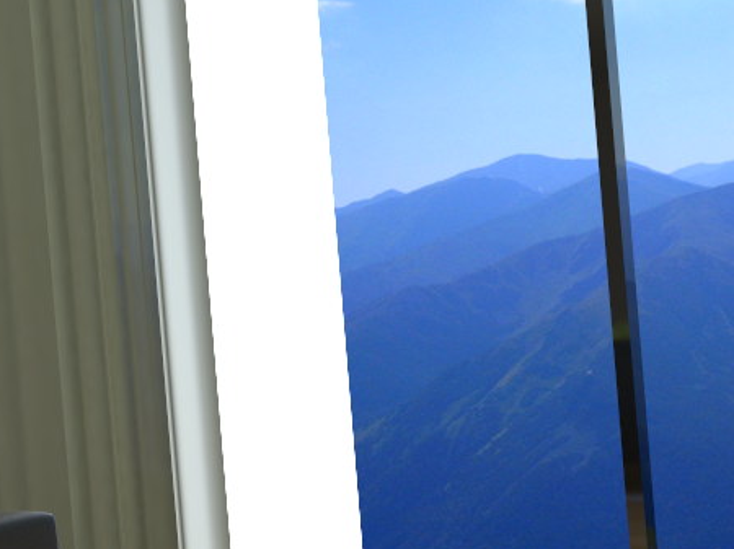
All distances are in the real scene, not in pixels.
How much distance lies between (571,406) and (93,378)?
613 centimetres

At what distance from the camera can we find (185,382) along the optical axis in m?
3.84

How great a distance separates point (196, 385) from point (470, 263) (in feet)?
19.8

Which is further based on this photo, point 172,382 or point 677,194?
point 677,194

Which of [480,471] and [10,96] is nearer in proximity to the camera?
[10,96]

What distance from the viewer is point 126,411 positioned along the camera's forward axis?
12.9ft

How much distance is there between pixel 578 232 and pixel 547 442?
142cm

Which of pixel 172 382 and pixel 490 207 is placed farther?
pixel 490 207

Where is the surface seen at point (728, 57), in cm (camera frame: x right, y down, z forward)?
(231, -139, 948)

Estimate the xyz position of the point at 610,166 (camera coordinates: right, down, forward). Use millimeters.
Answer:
(590, -260, 3563)

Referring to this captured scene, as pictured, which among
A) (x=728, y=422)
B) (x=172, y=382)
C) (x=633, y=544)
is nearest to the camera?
(x=633, y=544)

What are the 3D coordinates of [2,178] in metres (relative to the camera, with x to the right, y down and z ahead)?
(-1.03, -0.27, 4.06)

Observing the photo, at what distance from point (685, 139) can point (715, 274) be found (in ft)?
2.95

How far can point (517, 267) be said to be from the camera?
9.75 meters

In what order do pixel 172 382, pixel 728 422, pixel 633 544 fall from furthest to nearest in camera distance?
pixel 728 422, pixel 172 382, pixel 633 544

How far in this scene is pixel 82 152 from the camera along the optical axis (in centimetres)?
400

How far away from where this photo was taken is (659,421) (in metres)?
9.58

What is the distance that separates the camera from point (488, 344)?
975 cm

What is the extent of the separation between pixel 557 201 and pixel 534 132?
19.0 inches

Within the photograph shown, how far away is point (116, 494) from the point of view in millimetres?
3918

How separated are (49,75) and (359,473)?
5.92 meters

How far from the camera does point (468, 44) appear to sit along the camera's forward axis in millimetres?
9802

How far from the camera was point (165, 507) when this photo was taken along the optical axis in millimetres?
3895
